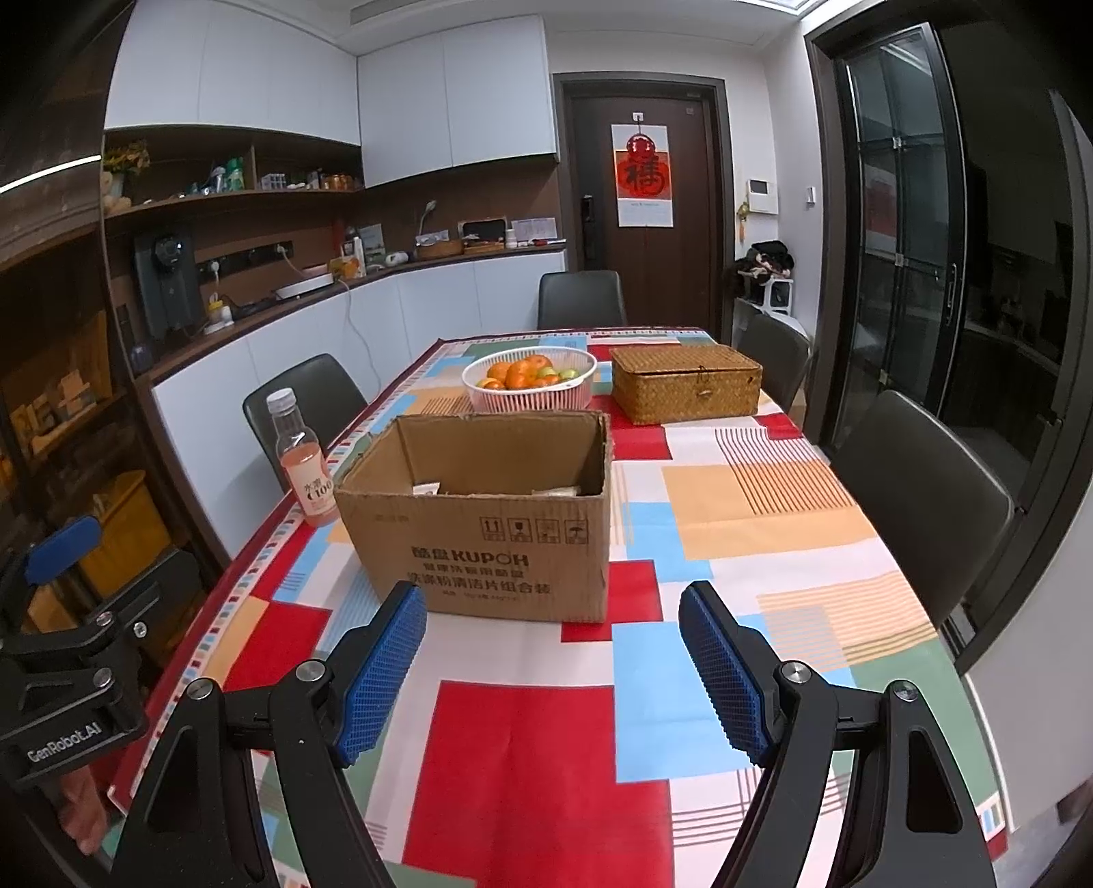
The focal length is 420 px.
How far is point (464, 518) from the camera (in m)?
0.316
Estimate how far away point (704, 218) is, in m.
2.110
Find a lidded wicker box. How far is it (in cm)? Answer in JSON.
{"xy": [687, 383], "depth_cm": 67.2}
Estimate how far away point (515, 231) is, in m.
2.048
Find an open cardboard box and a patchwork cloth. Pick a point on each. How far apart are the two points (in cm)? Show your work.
Open cardboard box: at (479, 520), depth ≈ 31.5 cm
Patchwork cloth: at (752, 520), depth ≈ 47.9 cm
Gap across the image ≈ 30.4 cm
Depth gap = 47.9 - 31.5 = 16.4 cm
Straight-line distance = sqrt(gap across the image^2 + depth gap^2) = sqrt(30.4^2 + 16.4^2) = 34.5 cm
